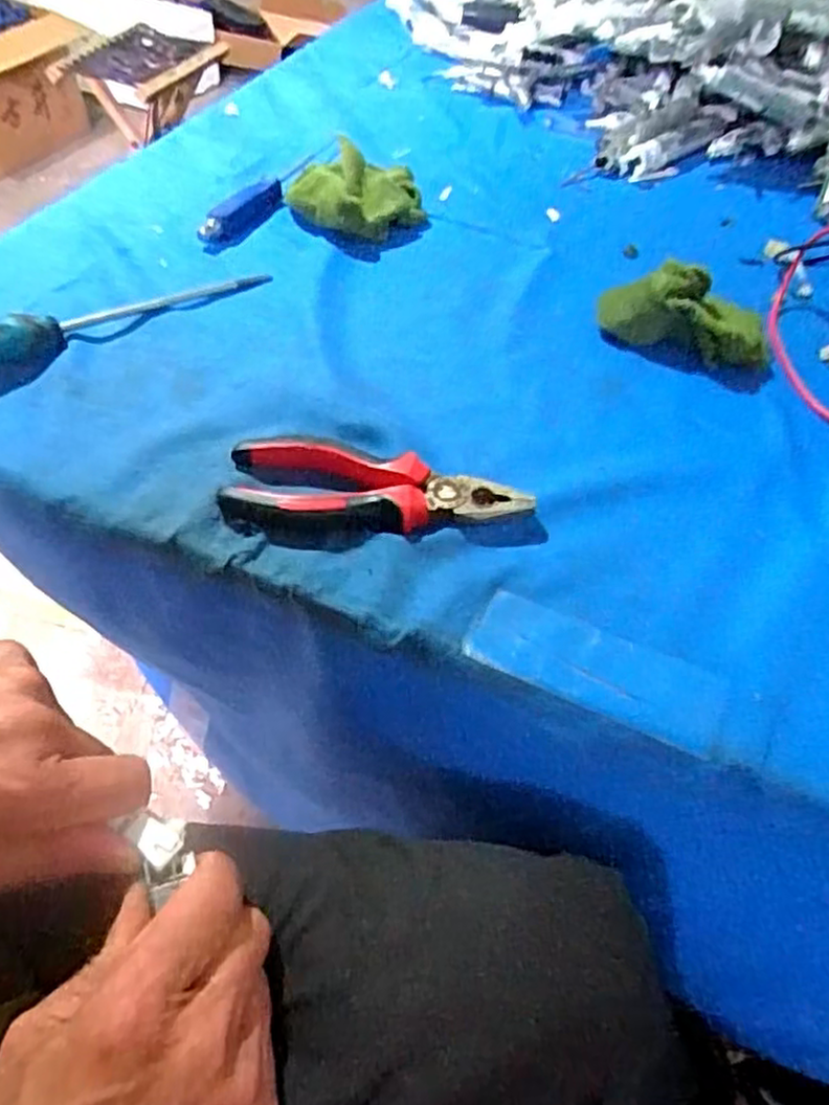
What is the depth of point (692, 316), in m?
0.44
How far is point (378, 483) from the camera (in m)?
0.37
